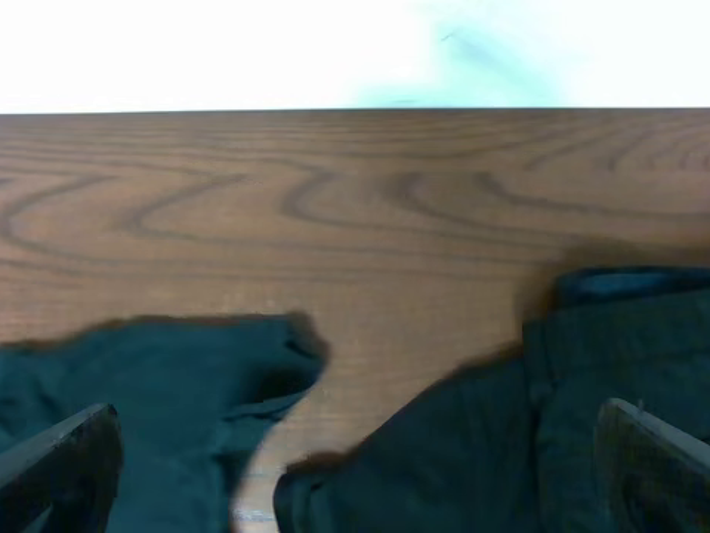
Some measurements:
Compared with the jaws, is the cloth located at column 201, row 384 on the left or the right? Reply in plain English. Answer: Relative to my fingers, the cloth located at column 201, row 384 is on my left.
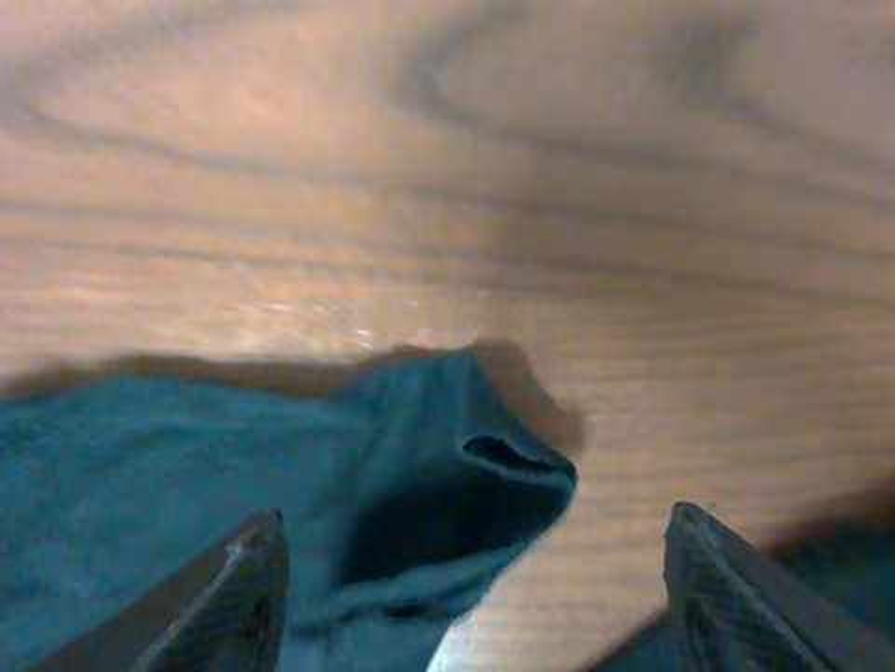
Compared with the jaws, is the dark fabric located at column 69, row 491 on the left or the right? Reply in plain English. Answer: Relative to my fingers, the dark fabric located at column 69, row 491 is on my left.
